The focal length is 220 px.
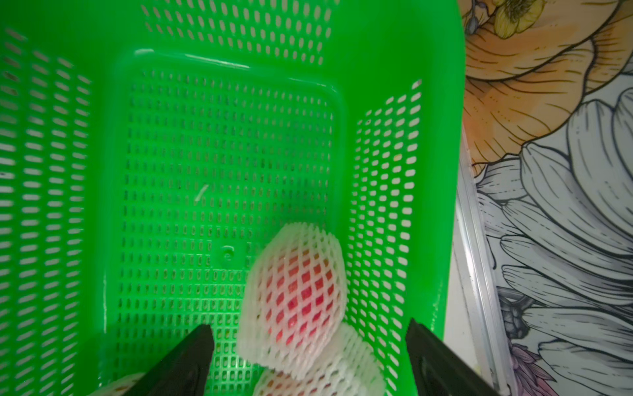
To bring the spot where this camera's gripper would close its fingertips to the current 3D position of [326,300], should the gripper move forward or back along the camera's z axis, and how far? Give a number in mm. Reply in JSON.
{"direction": "forward", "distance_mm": 51}

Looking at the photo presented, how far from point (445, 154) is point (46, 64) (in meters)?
0.247

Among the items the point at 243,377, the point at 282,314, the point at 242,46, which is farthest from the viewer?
the point at 243,377

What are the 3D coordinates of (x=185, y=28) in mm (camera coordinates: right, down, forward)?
(-94, -125, 166)

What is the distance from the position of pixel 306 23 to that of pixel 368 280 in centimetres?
18.6

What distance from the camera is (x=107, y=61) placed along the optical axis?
0.166 m

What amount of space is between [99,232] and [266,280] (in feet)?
0.473

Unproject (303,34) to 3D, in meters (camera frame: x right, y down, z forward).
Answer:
(-0.005, -0.122, 0.168)

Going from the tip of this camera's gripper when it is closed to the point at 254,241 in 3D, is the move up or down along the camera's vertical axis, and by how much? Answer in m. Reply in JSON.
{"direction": "up", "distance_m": 0.021}

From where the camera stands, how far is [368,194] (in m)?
0.180

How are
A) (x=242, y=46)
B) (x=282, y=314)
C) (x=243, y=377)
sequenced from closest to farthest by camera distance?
(x=282, y=314) < (x=242, y=46) < (x=243, y=377)

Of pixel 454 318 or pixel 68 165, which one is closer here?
pixel 68 165

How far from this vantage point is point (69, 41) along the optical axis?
14.4 cm

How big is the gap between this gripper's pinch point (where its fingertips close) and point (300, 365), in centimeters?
6.5

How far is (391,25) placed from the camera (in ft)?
0.460

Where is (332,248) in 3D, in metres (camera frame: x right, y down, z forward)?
(0.017, 0.030, 0.170)

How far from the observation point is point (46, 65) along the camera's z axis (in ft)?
0.446

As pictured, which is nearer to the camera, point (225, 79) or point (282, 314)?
point (282, 314)

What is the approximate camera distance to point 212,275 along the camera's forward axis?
197 millimetres

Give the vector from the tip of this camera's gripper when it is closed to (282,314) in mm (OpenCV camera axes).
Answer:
(-18, 13, 45)

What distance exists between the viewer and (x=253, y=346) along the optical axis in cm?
14.6

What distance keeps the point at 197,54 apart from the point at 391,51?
0.155 metres

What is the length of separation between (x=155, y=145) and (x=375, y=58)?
0.614 feet

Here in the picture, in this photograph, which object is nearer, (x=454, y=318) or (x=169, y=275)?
(x=169, y=275)

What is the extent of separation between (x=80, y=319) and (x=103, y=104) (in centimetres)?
15.3

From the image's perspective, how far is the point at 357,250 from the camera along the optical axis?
193 mm

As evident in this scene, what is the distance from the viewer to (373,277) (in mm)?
173
